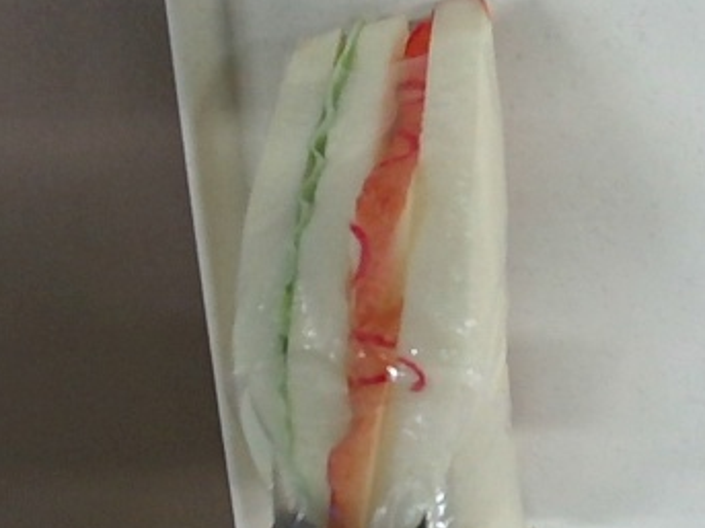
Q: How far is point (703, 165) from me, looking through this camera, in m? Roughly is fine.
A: 0.19 metres from the camera.
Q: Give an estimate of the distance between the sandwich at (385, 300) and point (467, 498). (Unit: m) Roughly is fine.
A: Around 0.04 metres.
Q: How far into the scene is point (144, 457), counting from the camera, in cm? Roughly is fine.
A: Approximately 27 centimetres.
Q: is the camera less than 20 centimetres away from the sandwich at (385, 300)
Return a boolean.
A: True
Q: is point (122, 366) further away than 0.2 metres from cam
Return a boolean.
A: True
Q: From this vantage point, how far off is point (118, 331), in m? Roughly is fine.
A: Looks like 0.25 metres.
